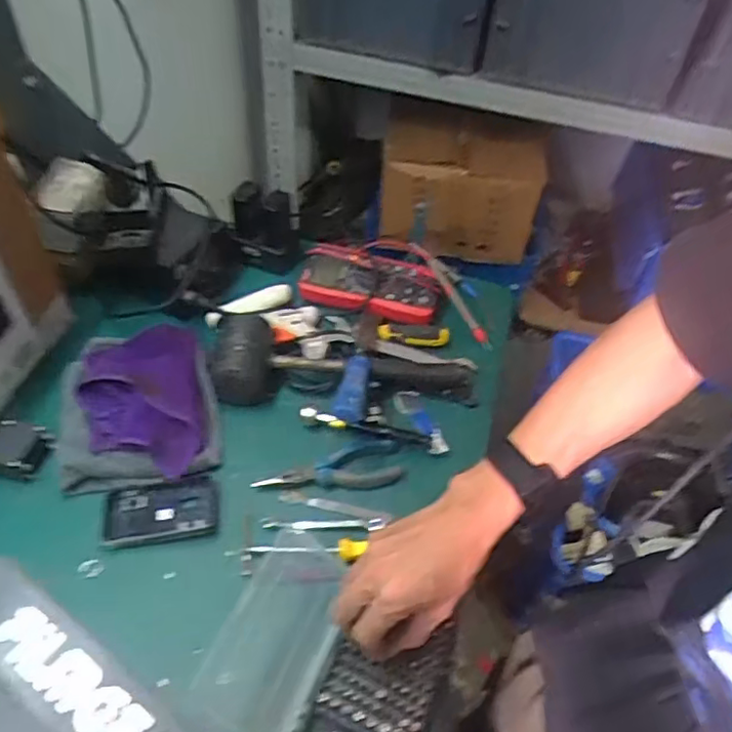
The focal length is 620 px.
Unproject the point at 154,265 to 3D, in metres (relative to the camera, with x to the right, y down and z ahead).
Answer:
(-0.250, -0.119, 0.733)

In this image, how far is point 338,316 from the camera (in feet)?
2.650

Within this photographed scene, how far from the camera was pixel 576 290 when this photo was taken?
169.9 cm

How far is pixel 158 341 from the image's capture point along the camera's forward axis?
73.5 cm

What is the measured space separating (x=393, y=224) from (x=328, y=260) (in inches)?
22.87

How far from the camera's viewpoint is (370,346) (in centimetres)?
78.1

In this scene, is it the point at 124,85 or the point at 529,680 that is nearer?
the point at 529,680

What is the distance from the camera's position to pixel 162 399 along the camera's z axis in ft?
2.255

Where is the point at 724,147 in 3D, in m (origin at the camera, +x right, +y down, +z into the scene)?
(0.655, -0.400, 1.137)

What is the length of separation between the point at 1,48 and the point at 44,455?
1.598ft

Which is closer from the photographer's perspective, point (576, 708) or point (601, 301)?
point (576, 708)

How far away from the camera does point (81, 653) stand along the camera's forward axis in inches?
9.13

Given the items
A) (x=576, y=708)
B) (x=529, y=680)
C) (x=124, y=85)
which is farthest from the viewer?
(x=124, y=85)

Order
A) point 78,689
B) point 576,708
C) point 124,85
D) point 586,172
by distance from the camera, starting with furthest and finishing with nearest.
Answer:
point 586,172 → point 124,85 → point 576,708 → point 78,689

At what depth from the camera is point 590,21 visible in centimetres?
105.6

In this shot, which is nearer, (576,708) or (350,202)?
(576,708)

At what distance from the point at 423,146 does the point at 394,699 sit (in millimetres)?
1126

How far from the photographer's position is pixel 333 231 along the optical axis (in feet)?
5.165

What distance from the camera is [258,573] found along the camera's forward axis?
0.606m

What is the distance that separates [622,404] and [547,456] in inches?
2.73

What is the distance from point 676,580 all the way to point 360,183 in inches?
51.11

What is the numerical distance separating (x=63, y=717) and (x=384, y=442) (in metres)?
0.510

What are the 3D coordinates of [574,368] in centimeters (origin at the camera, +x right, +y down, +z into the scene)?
(16.8, 0.2, 49.9)
